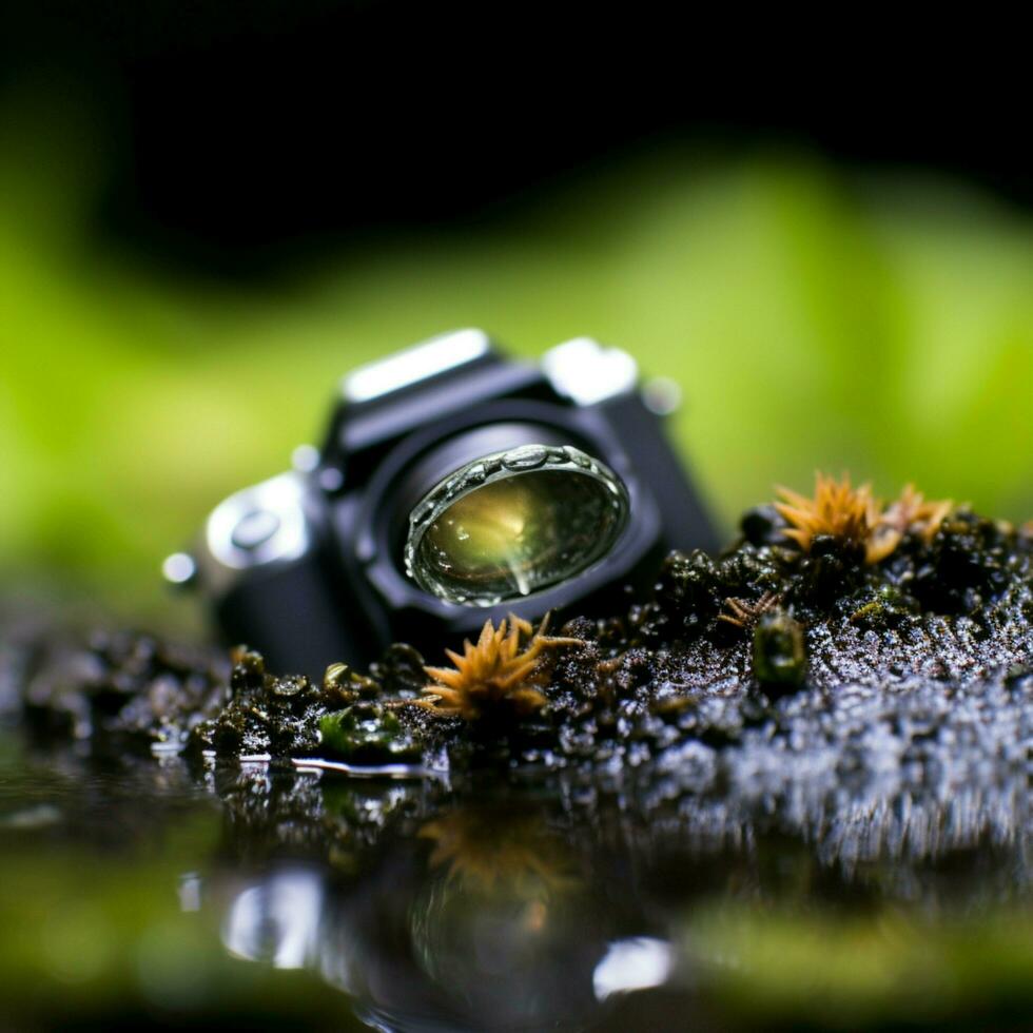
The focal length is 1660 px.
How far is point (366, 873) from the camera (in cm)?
7.8
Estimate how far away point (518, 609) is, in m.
0.10
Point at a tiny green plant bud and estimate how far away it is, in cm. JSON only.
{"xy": [779, 650], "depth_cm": 8.7}
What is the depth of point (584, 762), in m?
0.09
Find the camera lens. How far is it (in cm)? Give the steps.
Position in the image: (514, 525)
Edge pixels: (407, 561), (624, 487)
Apparent span = sqrt((624 - 407)^2 + (561 - 487)^2) = 229 px
True span: about 1.3 cm
Distance = focal length * true span / apparent span = 1660 * 1.3 / 229 = 9.4 cm
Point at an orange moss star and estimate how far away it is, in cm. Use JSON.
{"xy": [859, 515], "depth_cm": 9.3}
